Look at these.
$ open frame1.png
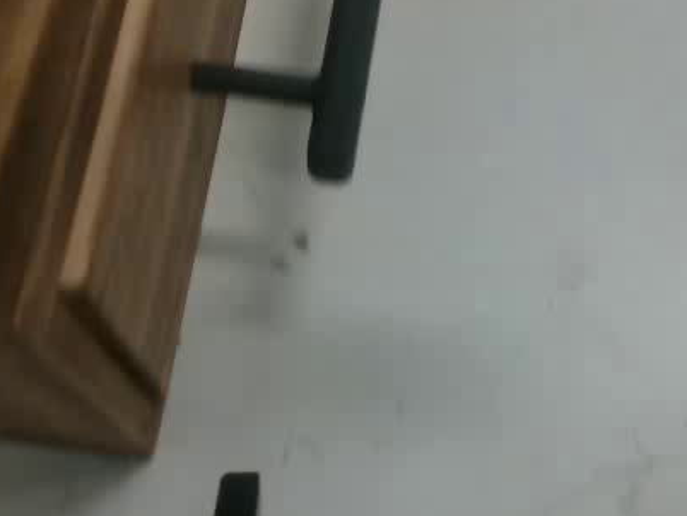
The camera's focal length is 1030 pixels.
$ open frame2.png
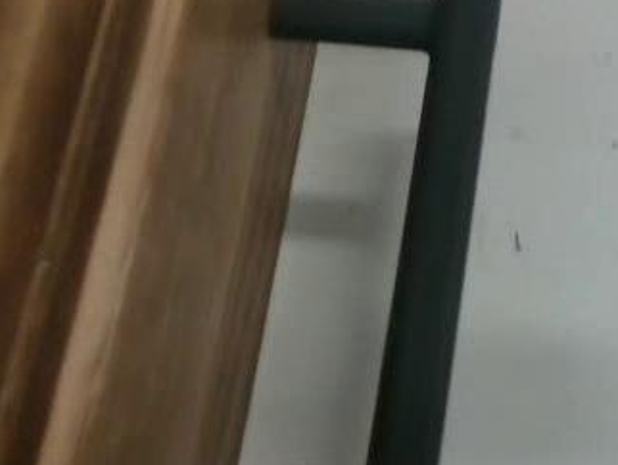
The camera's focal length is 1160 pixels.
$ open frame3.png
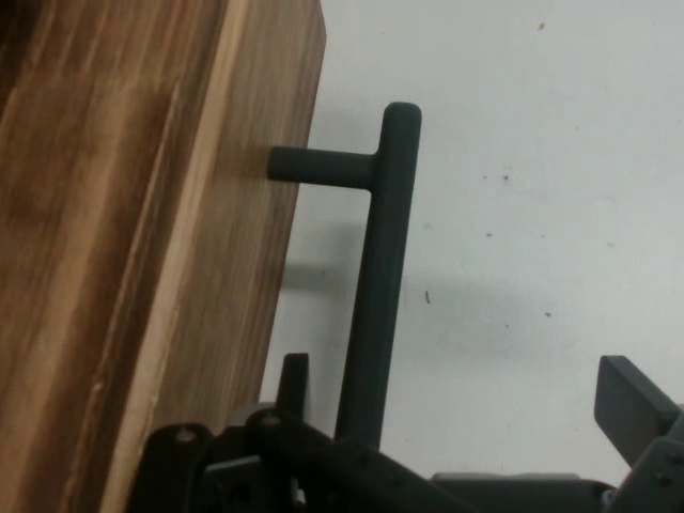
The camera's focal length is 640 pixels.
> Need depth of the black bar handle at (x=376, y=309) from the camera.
about 21.7cm
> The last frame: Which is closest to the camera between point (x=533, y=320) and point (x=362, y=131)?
point (x=533, y=320)
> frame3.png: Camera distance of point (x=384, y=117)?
about 24.7cm
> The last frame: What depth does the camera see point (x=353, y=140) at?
about 32.5cm
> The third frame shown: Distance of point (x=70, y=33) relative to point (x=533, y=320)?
about 20.9cm
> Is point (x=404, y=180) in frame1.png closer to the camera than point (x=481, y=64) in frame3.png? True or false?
false
